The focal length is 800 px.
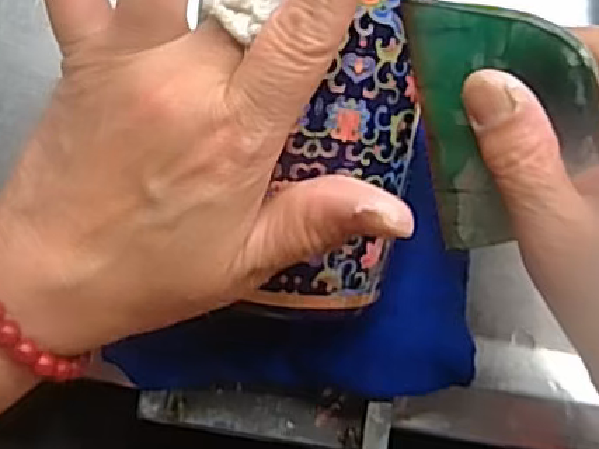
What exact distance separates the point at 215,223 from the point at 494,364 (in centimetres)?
19.2

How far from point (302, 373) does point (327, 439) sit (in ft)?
0.131

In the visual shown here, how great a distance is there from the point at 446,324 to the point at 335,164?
95 mm

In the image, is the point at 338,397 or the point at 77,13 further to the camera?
the point at 338,397

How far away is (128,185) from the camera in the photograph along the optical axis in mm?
225

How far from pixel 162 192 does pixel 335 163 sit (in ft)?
0.209

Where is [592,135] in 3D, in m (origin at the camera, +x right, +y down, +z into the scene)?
(0.094, -0.029, 0.259)

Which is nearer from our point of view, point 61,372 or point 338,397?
point 61,372

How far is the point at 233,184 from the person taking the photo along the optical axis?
0.224 metres

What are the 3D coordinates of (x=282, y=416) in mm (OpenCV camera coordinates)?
(-7, 81, 354)

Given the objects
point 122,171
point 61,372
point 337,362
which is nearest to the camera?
point 122,171

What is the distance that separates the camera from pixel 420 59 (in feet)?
0.863

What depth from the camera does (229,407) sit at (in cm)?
35.4

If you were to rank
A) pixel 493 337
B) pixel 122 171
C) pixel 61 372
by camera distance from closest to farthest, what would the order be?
pixel 122 171
pixel 61 372
pixel 493 337

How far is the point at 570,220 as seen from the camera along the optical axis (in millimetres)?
249

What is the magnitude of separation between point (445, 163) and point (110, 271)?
123 millimetres

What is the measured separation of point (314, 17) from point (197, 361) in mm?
163

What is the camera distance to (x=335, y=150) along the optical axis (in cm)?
25.8

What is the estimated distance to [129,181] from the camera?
22.5 cm

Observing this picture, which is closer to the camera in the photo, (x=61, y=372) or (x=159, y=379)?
(x=61, y=372)

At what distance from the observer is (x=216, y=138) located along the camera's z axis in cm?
21.9

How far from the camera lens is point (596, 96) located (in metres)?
0.251

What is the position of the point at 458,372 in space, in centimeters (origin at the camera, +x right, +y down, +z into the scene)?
(6.3, 5.9, 33.1)
